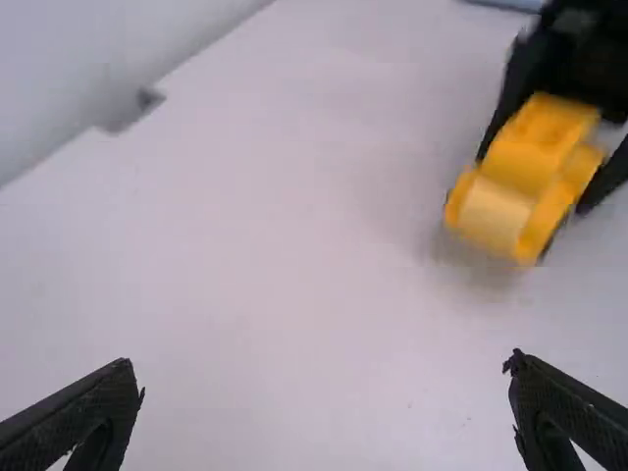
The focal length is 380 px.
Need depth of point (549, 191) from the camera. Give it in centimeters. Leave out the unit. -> 18.7
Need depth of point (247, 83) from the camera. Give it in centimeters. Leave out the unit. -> 37.9
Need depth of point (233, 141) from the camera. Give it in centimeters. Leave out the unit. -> 32.8
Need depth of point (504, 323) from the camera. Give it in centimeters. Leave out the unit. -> 22.4
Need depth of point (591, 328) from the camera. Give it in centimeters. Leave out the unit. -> 22.1
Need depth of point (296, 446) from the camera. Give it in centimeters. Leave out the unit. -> 18.8
